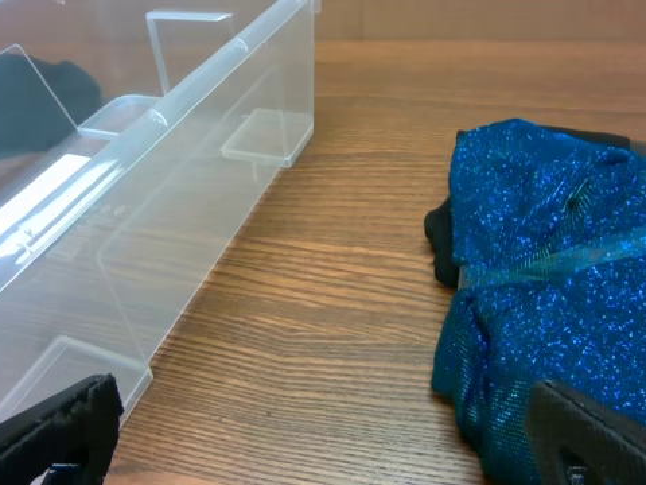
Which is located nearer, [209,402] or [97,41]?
[209,402]

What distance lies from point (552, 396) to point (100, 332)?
17.2cm

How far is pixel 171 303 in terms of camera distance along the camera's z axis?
9.82 inches

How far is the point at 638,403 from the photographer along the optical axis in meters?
0.16

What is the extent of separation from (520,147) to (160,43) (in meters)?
0.35

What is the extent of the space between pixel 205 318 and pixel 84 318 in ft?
0.36

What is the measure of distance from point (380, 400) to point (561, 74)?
0.42 metres

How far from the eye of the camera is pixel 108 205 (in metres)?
0.17

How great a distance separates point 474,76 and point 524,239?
334 mm

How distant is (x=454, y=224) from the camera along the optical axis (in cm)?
23.5

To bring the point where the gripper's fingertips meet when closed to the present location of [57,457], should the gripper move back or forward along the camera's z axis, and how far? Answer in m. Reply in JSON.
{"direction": "back", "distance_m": 0.021}

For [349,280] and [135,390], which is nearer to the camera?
[135,390]

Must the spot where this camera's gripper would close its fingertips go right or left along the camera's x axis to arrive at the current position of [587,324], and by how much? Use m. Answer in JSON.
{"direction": "right", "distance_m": 0.106}

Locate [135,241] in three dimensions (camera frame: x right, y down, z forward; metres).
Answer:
(-0.083, 0.000, 0.194)

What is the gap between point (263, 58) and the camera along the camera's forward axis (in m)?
0.27

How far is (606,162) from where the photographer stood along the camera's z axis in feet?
0.69

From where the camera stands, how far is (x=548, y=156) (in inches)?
8.89

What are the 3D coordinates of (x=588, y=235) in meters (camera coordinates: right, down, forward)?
(0.117, -0.003, 0.191)

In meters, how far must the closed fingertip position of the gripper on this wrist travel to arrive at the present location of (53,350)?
0.12

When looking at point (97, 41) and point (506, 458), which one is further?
point (97, 41)

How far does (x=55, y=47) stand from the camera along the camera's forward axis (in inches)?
15.97

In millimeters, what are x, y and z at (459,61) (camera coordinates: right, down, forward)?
(159, -211, 506)

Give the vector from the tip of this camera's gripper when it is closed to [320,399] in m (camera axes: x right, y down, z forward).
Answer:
(-0.001, 0.050, 0.139)

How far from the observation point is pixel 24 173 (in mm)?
388

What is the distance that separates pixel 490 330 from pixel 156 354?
0.19 meters

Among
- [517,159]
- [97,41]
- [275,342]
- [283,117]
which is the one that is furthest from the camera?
[97,41]

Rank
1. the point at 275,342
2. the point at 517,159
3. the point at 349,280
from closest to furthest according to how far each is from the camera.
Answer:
the point at 517,159
the point at 275,342
the point at 349,280
